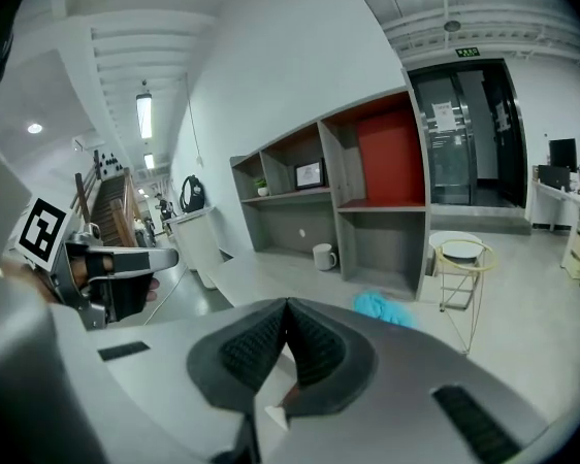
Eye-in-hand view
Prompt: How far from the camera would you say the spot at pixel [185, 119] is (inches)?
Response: 62.7

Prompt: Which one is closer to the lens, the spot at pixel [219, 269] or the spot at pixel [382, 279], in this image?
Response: spot at pixel [382, 279]

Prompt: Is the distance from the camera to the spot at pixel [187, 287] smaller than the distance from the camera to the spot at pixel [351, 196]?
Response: No.

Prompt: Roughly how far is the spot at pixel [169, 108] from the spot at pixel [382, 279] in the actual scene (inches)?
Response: 139.2

